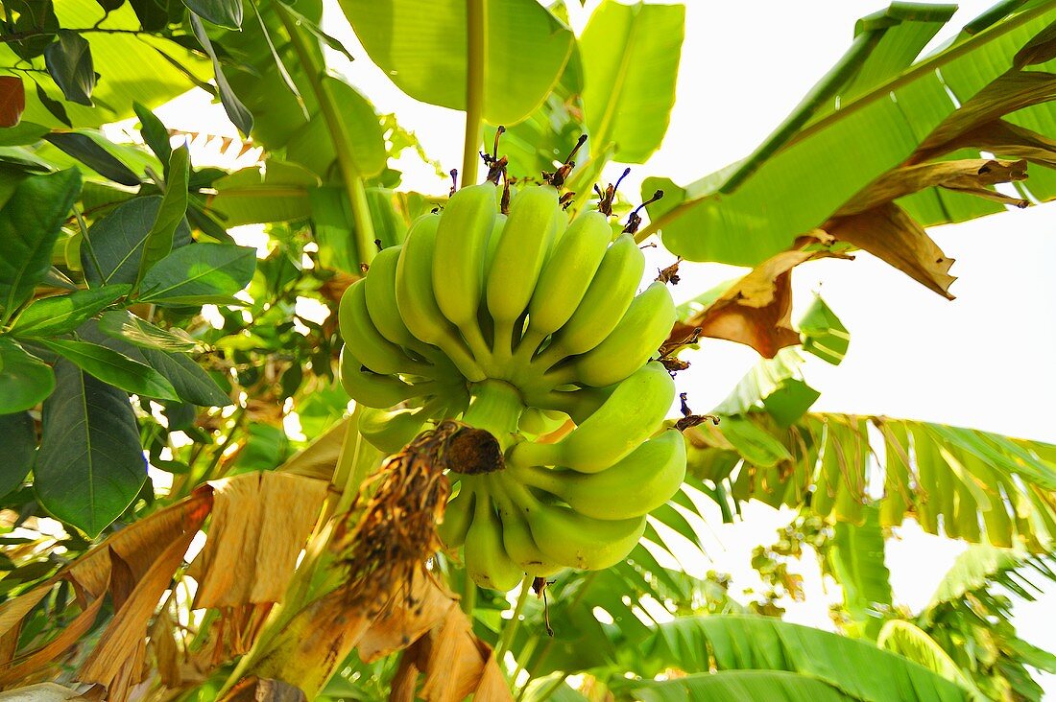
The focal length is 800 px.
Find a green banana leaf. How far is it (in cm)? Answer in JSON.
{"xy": [789, 657], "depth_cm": 148.9}
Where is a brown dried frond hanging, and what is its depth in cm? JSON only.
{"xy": [398, 517], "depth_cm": 61.9}
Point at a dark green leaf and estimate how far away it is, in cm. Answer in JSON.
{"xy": [87, 452], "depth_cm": 68.6}
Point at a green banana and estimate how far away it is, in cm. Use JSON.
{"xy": [465, 261], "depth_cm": 72.2}
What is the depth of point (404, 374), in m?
0.843
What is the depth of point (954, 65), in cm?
129.1
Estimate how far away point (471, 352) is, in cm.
76.7
